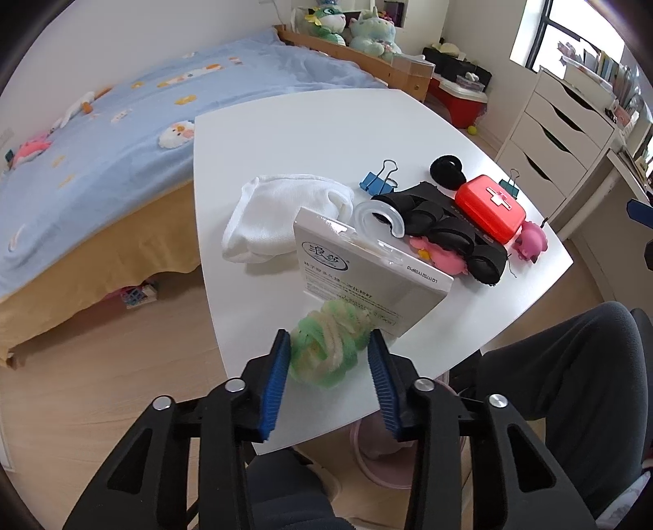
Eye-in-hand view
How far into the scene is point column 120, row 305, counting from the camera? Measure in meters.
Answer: 0.605 m
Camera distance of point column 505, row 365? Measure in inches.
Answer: 13.8 in
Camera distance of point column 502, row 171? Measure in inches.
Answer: 9.6 in
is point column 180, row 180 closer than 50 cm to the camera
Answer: Yep
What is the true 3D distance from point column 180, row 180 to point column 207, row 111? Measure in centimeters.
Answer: 15.5 cm
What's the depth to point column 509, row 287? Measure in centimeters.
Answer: 16.1 cm
